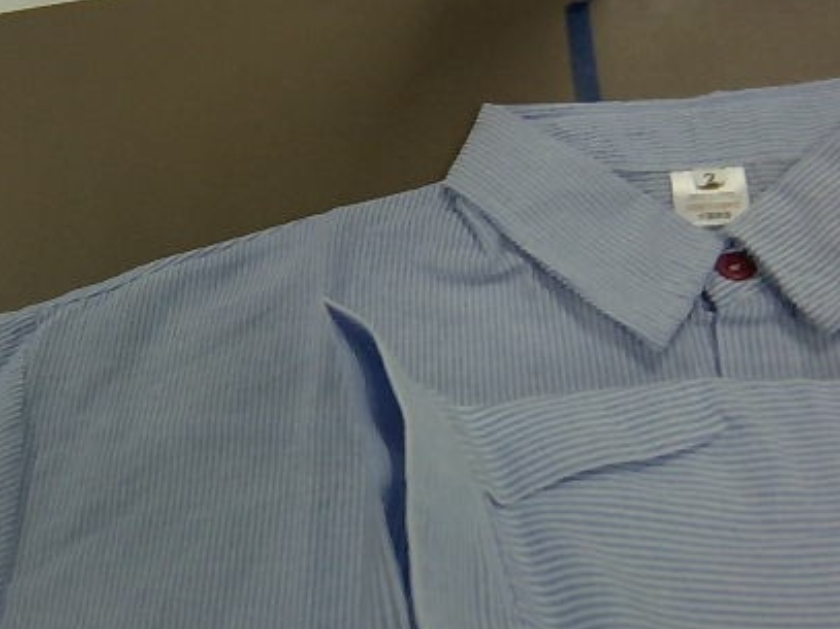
Query: Set the gripper width for the white collar label: how wide is it?
Result: The real-world width of the white collar label is close to 2.7cm.
Query: Let me know the depth of the white collar label.
Result: The range from the camera to the white collar label is 35.5cm.
